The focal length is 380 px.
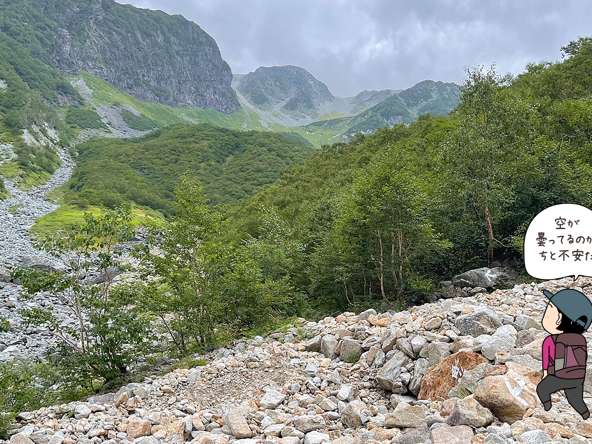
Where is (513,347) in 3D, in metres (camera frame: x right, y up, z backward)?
(3.74, -2.16, -6.83)

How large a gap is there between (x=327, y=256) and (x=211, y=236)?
590cm

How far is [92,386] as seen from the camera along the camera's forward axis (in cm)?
1092

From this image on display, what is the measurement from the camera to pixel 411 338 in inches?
335

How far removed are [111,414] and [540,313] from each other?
9658 millimetres

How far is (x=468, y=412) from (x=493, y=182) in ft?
44.0

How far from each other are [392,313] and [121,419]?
27.6ft

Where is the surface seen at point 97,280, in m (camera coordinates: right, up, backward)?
(-15.64, -4.63, -29.40)

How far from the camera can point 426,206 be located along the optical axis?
1728 cm

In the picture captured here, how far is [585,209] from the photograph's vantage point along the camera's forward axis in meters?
4.04

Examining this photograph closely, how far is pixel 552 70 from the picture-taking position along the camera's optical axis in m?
39.6

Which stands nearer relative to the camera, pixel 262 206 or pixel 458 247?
pixel 458 247

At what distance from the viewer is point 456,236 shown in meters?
17.5

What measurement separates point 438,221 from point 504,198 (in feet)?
10.0

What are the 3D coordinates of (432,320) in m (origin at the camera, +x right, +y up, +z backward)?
(3.11, -2.26, -8.94)

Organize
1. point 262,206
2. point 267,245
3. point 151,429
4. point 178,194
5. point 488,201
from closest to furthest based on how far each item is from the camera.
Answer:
point 151,429 < point 178,194 < point 488,201 < point 267,245 < point 262,206

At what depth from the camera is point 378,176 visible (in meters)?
15.0

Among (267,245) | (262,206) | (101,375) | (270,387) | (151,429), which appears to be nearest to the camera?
(151,429)

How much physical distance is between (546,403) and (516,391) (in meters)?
1.16

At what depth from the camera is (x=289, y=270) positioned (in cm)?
2024

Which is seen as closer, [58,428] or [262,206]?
[58,428]

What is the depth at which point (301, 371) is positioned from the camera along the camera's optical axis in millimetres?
9166

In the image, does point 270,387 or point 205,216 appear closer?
point 270,387
